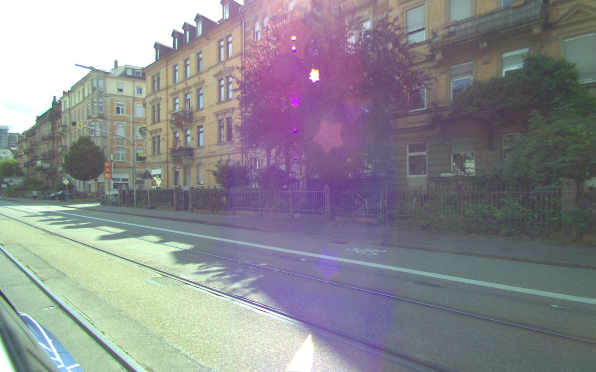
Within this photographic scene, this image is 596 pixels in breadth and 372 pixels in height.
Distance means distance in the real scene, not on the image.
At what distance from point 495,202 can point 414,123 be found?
715cm

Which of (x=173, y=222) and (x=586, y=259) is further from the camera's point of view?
(x=173, y=222)

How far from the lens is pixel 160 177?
39484mm

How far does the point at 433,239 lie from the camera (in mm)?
8492

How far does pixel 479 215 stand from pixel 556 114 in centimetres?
627

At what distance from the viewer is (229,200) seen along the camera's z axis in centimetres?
1728

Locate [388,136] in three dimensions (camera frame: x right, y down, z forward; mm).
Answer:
(3663, -1821, 11878)

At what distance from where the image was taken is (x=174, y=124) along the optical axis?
1243 inches

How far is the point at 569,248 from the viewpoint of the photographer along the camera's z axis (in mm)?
7087

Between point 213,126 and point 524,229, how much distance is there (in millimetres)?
24961

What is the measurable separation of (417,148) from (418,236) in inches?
481

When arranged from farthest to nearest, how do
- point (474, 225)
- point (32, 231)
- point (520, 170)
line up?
point (32, 231), point (520, 170), point (474, 225)

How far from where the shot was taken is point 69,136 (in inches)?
2344

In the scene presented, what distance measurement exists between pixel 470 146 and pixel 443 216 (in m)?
6.77

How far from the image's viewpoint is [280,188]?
1494cm

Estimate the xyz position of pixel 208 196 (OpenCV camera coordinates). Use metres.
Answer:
(-5.03, 0.68, 18.34)

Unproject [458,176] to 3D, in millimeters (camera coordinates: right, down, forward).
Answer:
(7254, -341, 13583)

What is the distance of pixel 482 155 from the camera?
14394mm

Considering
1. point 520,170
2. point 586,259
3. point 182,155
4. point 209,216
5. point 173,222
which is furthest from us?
point 182,155

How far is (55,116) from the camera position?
6551 cm

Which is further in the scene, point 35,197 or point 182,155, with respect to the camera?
point 35,197

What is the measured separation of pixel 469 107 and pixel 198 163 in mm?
23800

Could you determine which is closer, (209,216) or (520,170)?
(520,170)
